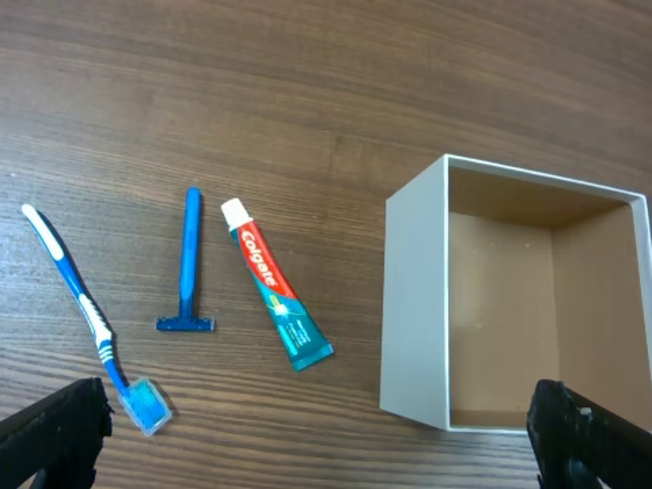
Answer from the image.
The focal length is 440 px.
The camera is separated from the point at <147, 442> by 311 millimetres.
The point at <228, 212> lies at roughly 347 millimetres from the camera.
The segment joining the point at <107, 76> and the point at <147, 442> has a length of 292 millimetres.
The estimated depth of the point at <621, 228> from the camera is 371 millimetres.
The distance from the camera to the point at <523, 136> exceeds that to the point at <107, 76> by 109 millimetres.
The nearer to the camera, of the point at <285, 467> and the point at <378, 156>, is the point at <285, 467>.
